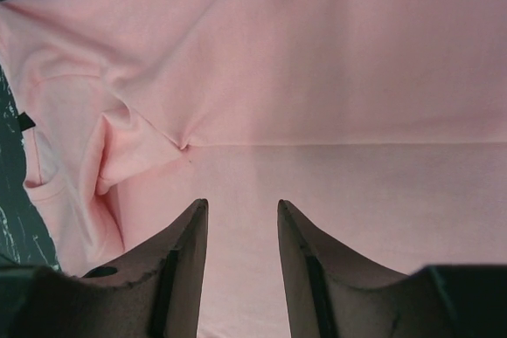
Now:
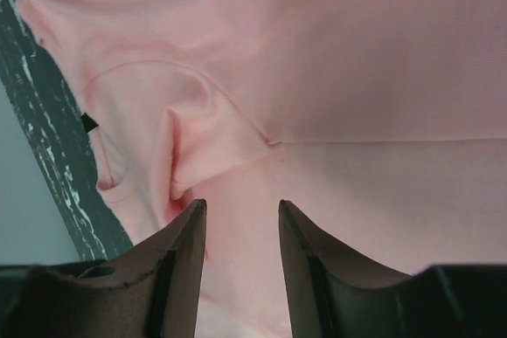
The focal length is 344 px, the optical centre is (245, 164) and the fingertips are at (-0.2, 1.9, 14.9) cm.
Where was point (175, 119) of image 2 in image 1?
[107, 124]
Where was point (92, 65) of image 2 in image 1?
[37, 71]
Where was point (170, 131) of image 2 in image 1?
[102, 134]
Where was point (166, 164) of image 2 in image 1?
[96, 163]
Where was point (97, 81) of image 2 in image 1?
[41, 86]
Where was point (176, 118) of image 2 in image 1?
[108, 124]
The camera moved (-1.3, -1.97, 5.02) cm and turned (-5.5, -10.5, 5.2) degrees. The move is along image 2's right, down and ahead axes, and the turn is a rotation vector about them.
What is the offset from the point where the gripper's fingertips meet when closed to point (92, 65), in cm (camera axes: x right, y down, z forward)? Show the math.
In image 1: (37, 71)
Lens distortion: small, but the parallax is too slight for a reliable depth
Estimated depth ≈ 25.3 cm
Right of the camera = (x - centre x) · depth / focal length = (92 - 245) · 25.3 / 344 = -11.3 cm
Down from the camera = (y - centre y) · depth / focal length = (65 - 164) · 25.3 / 344 = -7.3 cm
Offset = (right, down, depth) - fingertips = (-11.3, -7.3, 25.3) - (-0.2, 1.9, 14.9) = (-11.1, -9.2, 10.4) cm
Would the fingertips close on that exact spot? no
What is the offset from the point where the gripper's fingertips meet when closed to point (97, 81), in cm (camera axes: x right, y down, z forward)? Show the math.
In image 1: (41, 86)
Lens distortion: small, but the parallax is too slight for a reliable depth
Estimated depth ≈ 25.9 cm
Right of the camera ≈ -11.3 cm
Down from the camera ≈ -6.3 cm
Offset = (right, down, depth) - fingertips = (-11.3, -6.3, 25.9) - (-0.2, 1.9, 14.9) = (-11.1, -8.2, 11.0) cm
Would the fingertips close on that exact spot? no
